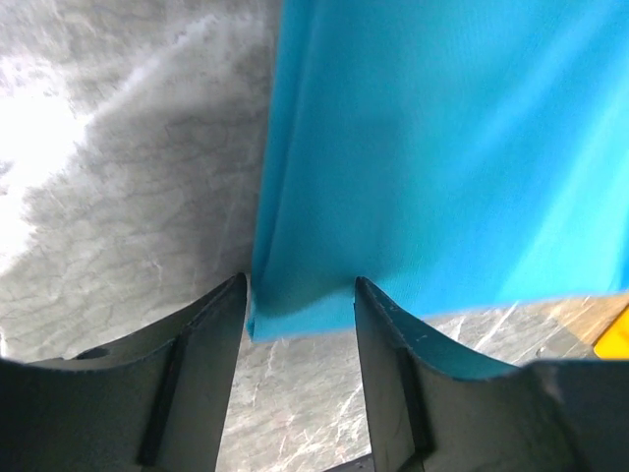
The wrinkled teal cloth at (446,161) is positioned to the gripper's right.
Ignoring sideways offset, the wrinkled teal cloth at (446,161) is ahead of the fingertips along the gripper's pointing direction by 31mm.
